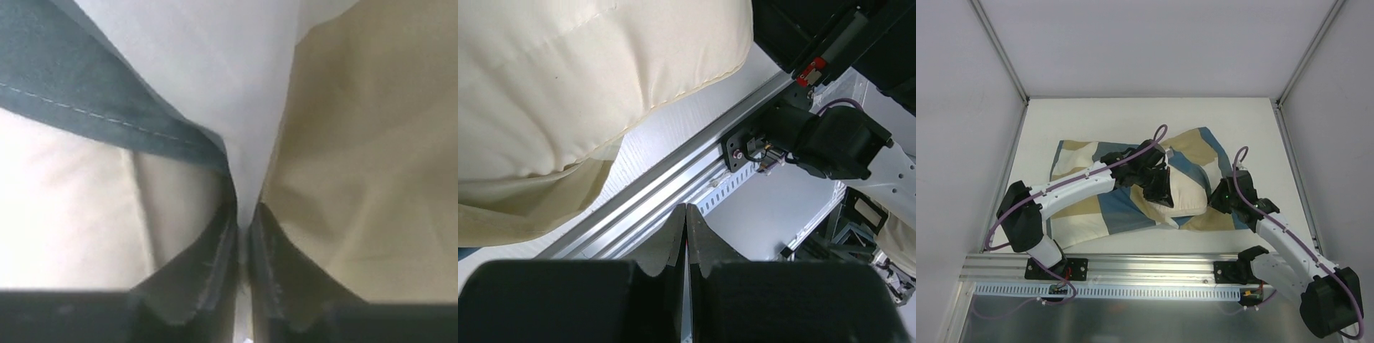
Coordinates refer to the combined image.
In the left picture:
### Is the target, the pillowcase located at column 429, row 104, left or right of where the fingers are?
Right.

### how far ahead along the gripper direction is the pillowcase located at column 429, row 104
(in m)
0.02 meters.

